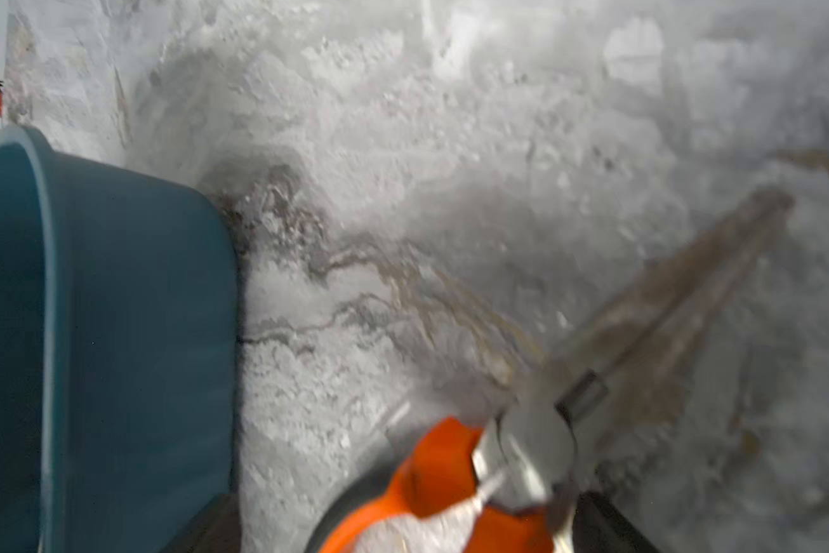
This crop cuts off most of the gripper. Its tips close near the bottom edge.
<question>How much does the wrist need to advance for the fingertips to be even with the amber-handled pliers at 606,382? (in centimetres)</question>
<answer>1.3 cm</answer>
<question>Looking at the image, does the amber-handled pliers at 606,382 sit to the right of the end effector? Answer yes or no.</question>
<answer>yes</answer>
